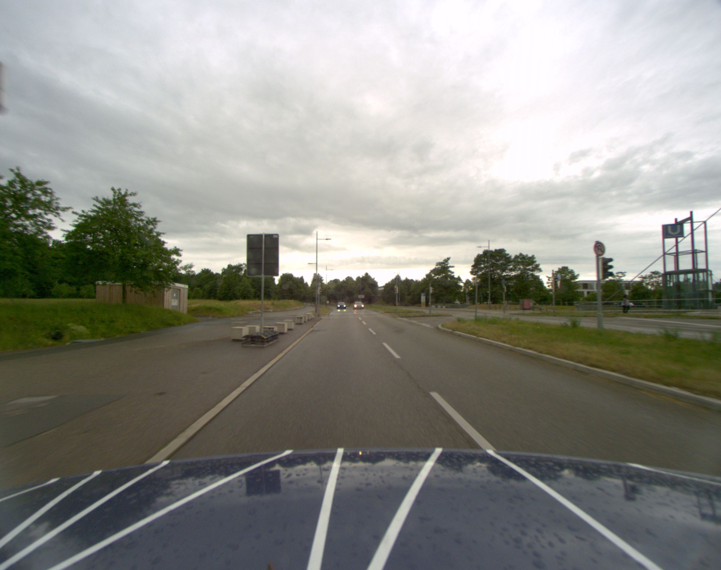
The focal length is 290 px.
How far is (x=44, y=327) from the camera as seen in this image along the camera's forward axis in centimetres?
993

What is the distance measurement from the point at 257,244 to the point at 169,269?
832 centimetres

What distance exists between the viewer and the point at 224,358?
8316 millimetres

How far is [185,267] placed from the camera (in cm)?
1642

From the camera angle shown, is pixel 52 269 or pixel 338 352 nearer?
pixel 338 352

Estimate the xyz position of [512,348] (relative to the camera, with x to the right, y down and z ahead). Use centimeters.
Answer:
(456, 194, 905)

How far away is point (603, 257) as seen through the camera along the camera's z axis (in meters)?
12.2

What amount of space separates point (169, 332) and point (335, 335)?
8.37 metres

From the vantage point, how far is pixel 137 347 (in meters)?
9.72

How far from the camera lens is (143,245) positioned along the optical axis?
15476mm

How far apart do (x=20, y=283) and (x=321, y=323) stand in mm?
15547

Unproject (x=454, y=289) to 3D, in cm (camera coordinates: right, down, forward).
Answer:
(2002, 115, 6478)

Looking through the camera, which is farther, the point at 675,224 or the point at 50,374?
the point at 675,224

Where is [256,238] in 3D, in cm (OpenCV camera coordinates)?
(-394, -174, 1082)

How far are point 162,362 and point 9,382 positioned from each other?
274 cm

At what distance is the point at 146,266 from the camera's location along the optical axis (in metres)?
15.2

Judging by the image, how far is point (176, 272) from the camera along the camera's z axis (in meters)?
16.4

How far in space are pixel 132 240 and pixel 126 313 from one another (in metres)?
3.90

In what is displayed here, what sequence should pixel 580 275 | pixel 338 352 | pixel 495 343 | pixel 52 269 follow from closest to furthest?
1. pixel 338 352
2. pixel 495 343
3. pixel 52 269
4. pixel 580 275

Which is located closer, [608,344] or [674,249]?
[608,344]

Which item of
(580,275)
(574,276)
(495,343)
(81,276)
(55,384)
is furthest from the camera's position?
(580,275)

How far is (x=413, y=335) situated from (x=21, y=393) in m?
12.6

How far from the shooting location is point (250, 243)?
10.8 metres
